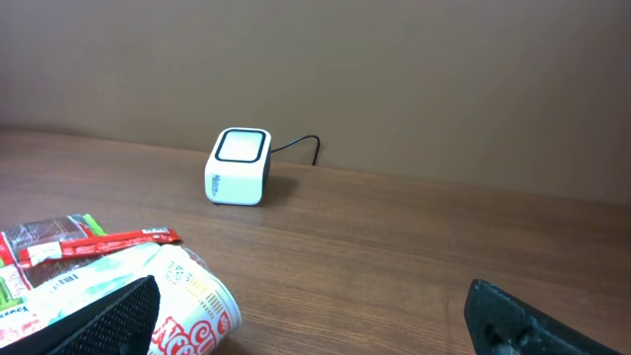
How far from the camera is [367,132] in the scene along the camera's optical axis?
60.3 centimetres

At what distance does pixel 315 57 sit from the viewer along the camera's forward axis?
0.565 meters

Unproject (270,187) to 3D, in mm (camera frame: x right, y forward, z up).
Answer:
(-72, 551, -20)

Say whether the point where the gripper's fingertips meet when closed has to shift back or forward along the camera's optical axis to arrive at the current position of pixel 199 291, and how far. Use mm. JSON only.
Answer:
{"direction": "forward", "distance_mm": 138}

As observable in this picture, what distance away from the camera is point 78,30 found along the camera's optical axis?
2.083 ft

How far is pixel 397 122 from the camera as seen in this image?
58.4cm

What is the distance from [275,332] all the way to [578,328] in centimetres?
30.0

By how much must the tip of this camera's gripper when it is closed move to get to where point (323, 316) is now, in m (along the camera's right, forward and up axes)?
(0.011, 0.219, -0.103)

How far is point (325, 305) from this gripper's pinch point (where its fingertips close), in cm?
25.2

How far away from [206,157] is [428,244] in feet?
1.504

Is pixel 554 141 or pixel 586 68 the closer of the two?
pixel 586 68

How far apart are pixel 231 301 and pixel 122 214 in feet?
0.993

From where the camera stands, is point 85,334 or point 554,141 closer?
point 85,334

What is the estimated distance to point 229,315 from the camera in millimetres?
243

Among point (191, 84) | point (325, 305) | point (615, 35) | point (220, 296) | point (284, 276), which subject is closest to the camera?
point (220, 296)

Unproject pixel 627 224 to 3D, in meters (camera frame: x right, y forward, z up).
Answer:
(0.497, 0.501, -0.076)

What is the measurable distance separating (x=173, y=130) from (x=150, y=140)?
0.224 feet

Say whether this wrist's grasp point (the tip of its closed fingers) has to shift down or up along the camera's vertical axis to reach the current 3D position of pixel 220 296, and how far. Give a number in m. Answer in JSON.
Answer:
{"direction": "down", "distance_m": 0.055}

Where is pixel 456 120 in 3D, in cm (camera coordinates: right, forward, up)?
(25.4, 56.1, 9.8)

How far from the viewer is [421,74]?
0.540 metres

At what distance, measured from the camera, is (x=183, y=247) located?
399 mm

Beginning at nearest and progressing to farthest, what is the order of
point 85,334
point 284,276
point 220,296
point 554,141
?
point 85,334, point 220,296, point 284,276, point 554,141

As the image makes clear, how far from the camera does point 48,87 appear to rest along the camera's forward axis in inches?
27.86

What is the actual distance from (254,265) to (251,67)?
38.1cm

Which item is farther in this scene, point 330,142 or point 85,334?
point 330,142

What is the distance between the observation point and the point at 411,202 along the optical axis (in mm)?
528

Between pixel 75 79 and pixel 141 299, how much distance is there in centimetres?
79.8
